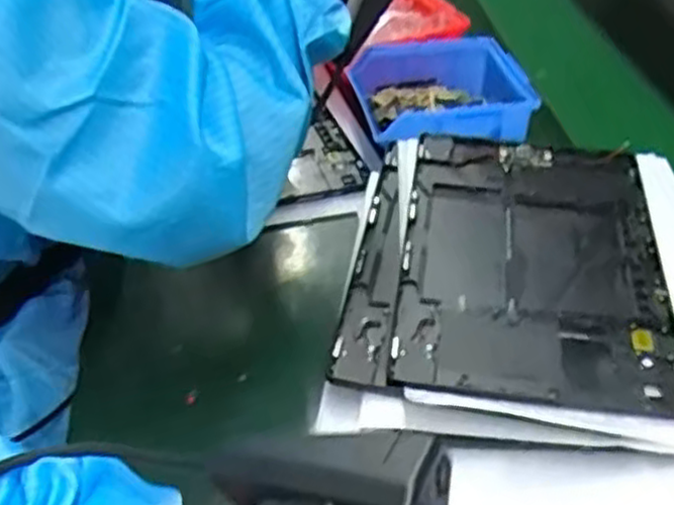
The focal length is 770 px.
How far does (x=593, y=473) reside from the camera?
0.39 meters

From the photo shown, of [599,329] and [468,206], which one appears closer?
[599,329]

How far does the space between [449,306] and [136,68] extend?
0.705 feet

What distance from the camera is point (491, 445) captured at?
0.39 m

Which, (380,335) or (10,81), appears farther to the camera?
(380,335)

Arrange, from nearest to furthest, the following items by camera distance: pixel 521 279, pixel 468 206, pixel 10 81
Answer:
pixel 10 81, pixel 521 279, pixel 468 206

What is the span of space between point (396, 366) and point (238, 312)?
0.17m

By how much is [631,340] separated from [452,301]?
0.328ft

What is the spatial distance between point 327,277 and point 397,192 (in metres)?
0.08

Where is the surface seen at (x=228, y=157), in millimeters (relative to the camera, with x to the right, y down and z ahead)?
(-54, -47, 384)

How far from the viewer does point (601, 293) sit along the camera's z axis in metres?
0.45

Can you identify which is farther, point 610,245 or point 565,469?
point 610,245

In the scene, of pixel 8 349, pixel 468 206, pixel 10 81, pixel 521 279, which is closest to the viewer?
pixel 10 81

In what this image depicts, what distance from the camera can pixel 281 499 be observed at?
221 millimetres

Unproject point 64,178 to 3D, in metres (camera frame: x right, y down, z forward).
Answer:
(-0.131, -0.036, 0.372)

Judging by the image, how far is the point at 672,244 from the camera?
1.625 feet

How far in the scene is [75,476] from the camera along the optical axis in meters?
0.28

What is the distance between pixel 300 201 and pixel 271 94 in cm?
18.8

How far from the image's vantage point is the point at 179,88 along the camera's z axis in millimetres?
385

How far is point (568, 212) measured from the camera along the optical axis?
0.52 metres

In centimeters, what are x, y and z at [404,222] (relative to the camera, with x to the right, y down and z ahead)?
(4.4, -1.9, 50.5)

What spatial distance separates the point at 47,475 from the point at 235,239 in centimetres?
16.8

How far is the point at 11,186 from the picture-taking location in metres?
0.40
